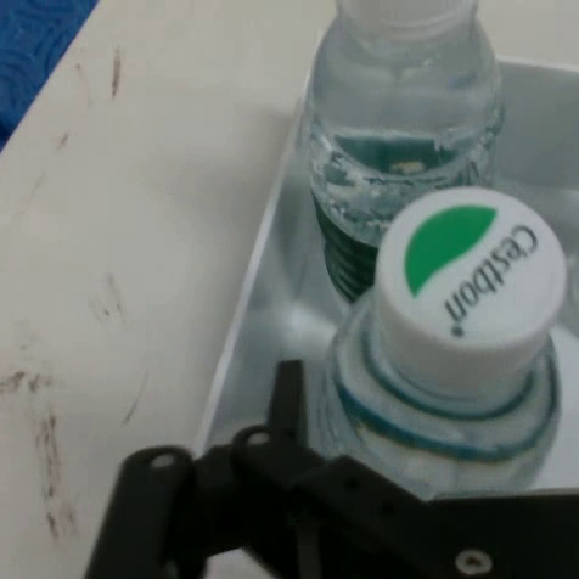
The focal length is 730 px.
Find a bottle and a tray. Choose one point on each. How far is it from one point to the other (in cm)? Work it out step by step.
Bottle: at (404, 110), depth ~ 18.7 cm
Tray: at (577, 124), depth ~ 29.3 cm
Difference in the image plane ~ 8.0 cm
Depth difference = 29.3 - 18.7 = 10.6 cm
Distance = sqrt(difference in the image plane**2 + depth difference**2) = sqrt(8.0**2 + 10.6**2) = 13.3 cm
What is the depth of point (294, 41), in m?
0.384
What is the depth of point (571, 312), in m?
0.308
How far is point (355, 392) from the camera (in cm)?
15.3
